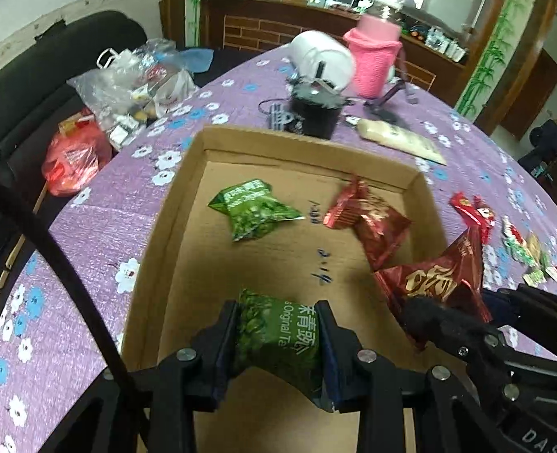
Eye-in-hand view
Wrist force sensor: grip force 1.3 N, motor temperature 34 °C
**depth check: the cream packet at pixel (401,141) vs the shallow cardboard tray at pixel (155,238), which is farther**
cream packet

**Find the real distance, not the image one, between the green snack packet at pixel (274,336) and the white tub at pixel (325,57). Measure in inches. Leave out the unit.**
13.9

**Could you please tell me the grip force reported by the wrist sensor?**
1.3 N

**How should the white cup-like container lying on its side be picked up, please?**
Gently, by its rim or sides.

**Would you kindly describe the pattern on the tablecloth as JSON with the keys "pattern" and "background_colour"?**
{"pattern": "floral", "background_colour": "purple"}

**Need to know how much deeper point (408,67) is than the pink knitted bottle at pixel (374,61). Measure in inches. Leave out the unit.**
19.3

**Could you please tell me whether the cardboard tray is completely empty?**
No, there are wrapped items in the tray.

